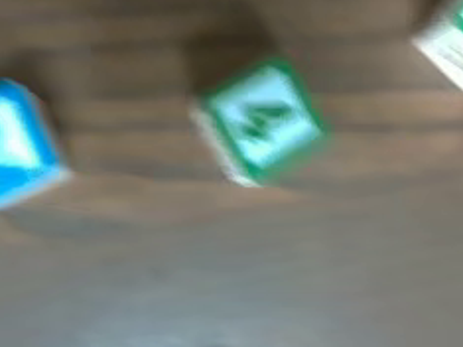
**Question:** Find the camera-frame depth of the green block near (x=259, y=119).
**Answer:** About 0.200 m from the camera.

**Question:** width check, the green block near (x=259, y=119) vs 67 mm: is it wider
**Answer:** no

